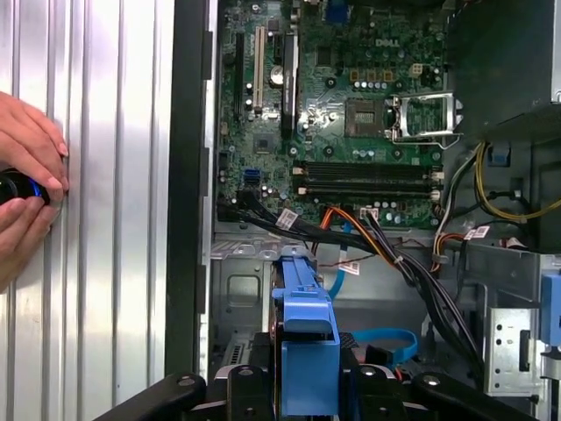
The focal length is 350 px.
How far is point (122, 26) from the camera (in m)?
0.40
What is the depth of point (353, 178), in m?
0.37
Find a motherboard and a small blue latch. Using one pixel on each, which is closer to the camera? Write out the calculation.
Motherboard: pixel (314, 69), depth: about 38.0 cm
Small blue latch: pixel (550, 315), depth: about 22.9 cm
Depths: 22.9 < 38.0
Closer to the camera: small blue latch
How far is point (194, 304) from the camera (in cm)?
22.3
